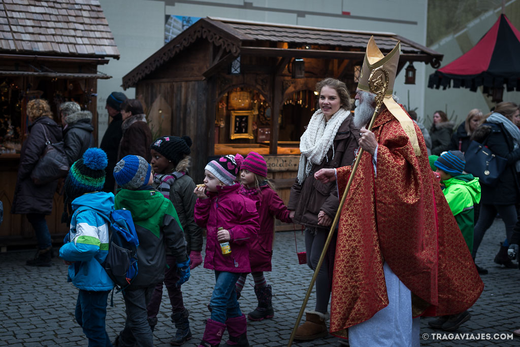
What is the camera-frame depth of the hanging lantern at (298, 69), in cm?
866.4
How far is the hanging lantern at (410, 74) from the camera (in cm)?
985.9
